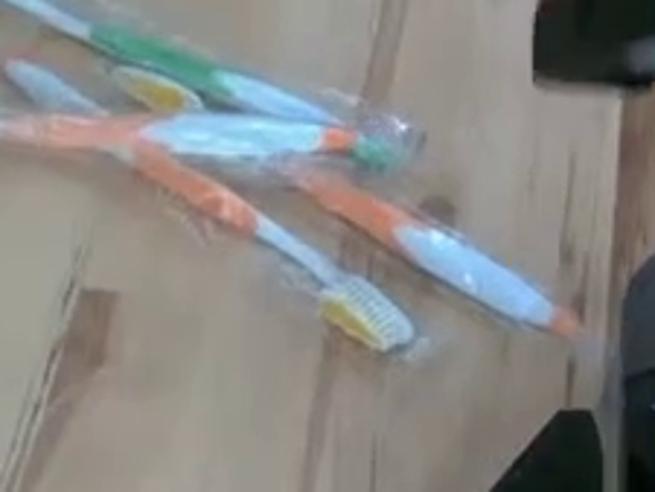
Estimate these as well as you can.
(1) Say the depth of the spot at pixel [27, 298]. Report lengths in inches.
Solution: about 13 inches
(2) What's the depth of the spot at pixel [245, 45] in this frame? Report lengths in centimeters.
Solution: about 37 centimeters
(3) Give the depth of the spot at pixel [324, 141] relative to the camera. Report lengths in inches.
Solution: about 14 inches
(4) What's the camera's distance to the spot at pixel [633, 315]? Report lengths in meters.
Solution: about 0.25 meters
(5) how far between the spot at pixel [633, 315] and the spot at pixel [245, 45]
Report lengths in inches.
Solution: about 8 inches
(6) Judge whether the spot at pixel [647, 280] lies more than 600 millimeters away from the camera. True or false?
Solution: false
